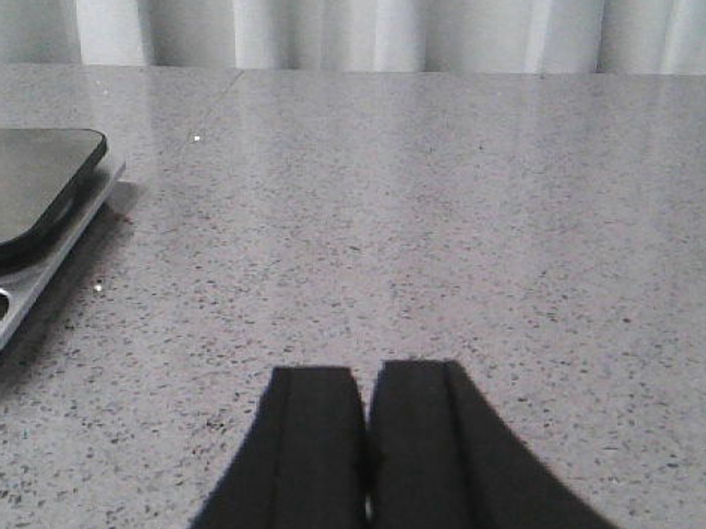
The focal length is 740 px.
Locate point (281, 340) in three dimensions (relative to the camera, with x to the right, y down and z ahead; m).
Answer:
(-0.029, 0.030, 0.297)

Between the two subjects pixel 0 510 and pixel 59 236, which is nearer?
pixel 0 510

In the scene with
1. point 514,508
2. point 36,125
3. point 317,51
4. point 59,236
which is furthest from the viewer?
point 317,51

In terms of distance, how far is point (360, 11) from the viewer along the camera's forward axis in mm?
682

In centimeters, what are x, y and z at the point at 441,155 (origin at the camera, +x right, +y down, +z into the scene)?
(5.8, -7.2, 48.4)

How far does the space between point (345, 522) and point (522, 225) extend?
332mm

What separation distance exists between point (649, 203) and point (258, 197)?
221 millimetres

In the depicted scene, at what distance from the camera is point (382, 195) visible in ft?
1.397

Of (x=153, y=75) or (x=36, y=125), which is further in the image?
(x=153, y=75)

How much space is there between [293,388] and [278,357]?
189 millimetres

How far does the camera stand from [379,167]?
464 mm

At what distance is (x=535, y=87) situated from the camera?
2.074 feet

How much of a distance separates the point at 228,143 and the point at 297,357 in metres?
0.253

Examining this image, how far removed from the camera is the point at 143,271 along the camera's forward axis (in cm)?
34.5

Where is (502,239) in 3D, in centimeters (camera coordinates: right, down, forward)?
(7.6, -1.3, 37.7)

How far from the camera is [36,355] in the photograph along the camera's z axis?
0.942 ft

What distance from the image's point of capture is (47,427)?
0.253m

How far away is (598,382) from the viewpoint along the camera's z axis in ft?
0.905

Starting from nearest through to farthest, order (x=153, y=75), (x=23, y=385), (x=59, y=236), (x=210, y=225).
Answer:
(x=23, y=385) < (x=59, y=236) < (x=210, y=225) < (x=153, y=75)

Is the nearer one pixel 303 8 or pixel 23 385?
pixel 23 385

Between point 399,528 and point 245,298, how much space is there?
0.253 metres

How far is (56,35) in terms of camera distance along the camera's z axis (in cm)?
71.9

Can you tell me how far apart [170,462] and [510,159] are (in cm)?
31.5
